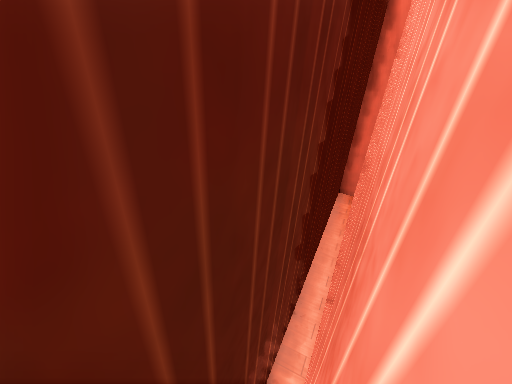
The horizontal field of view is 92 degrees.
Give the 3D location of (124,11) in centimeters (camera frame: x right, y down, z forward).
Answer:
(-8.1, -11.1, 15.1)

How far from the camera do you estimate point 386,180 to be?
39.0 cm

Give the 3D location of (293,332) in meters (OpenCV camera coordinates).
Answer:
(0.257, 0.964, 1.687)

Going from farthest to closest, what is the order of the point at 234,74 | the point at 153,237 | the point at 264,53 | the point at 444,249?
1. the point at 264,53
2. the point at 234,74
3. the point at 153,237
4. the point at 444,249

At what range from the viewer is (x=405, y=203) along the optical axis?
0.710 ft

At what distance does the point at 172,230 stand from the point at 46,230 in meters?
0.115

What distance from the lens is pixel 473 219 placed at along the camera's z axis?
0.096m

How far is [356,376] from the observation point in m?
0.212

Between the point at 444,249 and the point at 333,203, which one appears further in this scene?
the point at 333,203

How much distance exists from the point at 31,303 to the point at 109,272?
1.98 inches

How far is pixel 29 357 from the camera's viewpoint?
15.4 cm

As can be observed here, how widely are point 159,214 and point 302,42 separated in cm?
41.7

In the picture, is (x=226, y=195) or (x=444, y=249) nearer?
(x=444, y=249)

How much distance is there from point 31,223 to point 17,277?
0.031 metres

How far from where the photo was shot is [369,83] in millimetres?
2728

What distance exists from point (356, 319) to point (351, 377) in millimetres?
75

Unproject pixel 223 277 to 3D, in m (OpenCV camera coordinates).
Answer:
(-0.054, 0.142, 0.410)

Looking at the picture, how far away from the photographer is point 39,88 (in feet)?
0.405

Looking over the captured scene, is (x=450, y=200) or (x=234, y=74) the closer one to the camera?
(x=450, y=200)

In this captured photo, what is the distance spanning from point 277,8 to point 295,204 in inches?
22.36

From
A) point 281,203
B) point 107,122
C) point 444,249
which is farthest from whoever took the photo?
point 281,203

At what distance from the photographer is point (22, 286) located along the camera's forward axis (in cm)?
14.0

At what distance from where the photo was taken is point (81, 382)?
0.196 metres
